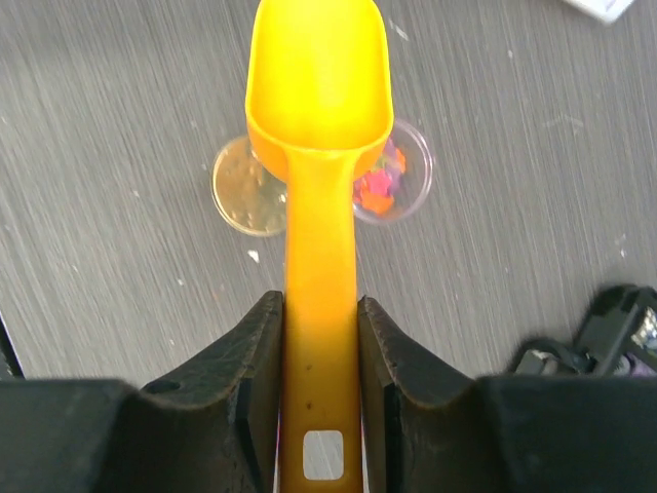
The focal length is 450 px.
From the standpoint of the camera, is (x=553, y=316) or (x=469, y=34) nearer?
(x=469, y=34)

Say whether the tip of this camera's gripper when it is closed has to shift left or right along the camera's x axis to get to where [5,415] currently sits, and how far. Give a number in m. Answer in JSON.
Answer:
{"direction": "left", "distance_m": 0.021}

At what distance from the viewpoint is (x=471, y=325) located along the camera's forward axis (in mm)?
449

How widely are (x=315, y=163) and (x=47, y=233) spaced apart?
0.271 m

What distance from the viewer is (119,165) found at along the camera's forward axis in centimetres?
34.2

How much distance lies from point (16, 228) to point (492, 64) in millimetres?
438

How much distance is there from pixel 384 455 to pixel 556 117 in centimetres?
48.6

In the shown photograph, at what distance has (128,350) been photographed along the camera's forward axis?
352mm

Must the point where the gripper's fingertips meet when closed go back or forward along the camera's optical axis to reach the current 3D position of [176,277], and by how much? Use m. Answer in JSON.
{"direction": "forward", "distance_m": 0.211}

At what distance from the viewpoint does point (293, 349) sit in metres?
0.122

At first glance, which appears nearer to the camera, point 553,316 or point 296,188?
point 296,188

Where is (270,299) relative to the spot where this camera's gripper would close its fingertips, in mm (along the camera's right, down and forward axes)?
(-15, -4, -13)

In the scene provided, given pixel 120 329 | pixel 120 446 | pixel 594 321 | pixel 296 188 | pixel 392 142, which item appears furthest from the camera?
pixel 594 321

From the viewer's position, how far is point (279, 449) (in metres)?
0.112

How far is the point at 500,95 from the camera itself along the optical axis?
44.1cm

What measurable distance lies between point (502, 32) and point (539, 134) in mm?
108

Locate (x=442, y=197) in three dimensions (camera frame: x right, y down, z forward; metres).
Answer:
(0.111, -0.047, 0.429)

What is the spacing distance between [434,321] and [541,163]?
201 mm

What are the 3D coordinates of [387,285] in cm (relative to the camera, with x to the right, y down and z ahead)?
(5.6, 3.6, 41.7)

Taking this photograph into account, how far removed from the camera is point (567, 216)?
477 millimetres

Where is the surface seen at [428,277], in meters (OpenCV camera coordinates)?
(0.097, 0.030, 0.430)

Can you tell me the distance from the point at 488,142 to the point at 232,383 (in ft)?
1.391

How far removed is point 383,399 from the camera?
0.238 ft

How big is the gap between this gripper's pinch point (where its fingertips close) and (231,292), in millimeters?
239

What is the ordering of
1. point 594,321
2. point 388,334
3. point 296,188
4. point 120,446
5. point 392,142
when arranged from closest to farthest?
point 120,446, point 388,334, point 296,188, point 392,142, point 594,321

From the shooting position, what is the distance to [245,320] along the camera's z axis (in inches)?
4.54

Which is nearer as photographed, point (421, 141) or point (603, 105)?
point (421, 141)
